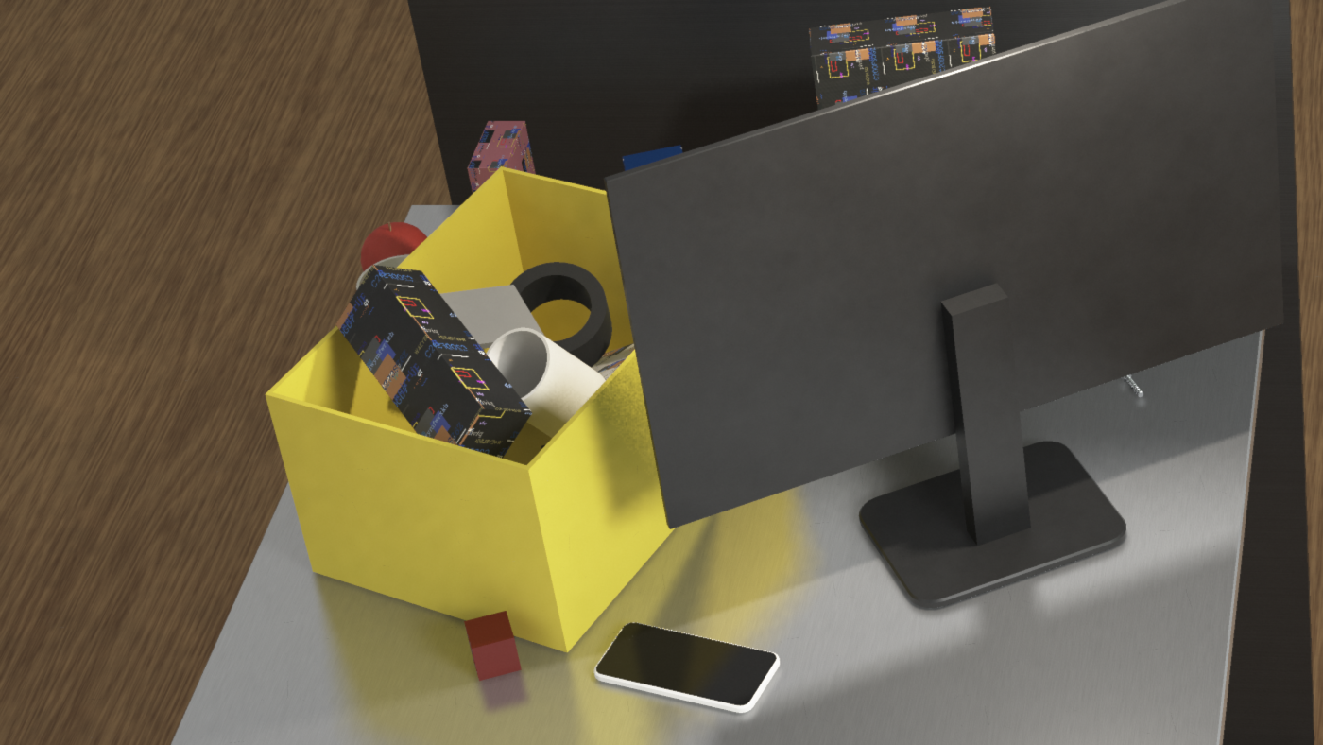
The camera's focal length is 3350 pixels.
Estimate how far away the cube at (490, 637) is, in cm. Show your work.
Real size ≈ 5.7 cm
Opposite edges: (485, 615), (500, 675)
Size in the image = √((500 - 485)² + (675 - 615)²) = 62 px
Distance from the camera = focal length × real size / size in the image = 3350 × 5.7 / 62 = 308.0 cm
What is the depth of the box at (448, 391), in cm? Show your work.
Real size ≈ 22.1 cm
Opposite edges: (362, 280), (501, 458)
Size in the image = √((501 - 362)² + (458 - 280)²) = 226 px
Distance from the camera = focal length × real size / size in the image = 3350 × 22.1 / 226 = 327.6 cm
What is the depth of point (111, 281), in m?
5.424
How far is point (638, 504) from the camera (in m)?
3.166
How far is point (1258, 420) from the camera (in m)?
3.894
